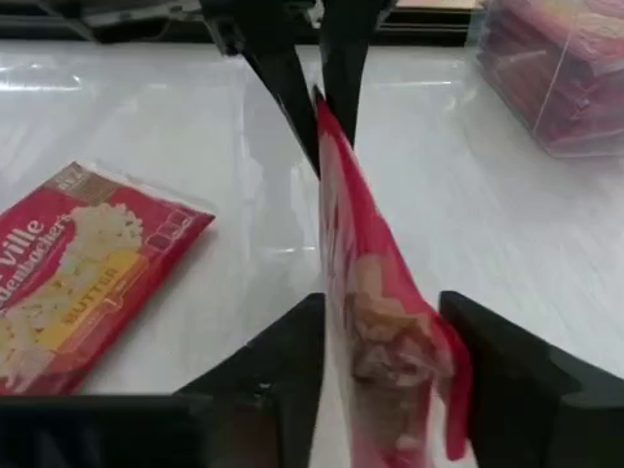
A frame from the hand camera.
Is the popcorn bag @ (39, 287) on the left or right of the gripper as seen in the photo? Left
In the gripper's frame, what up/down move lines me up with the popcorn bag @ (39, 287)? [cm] Down 4.2 centimeters
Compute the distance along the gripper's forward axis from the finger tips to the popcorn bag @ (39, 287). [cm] ~8.9 centimeters
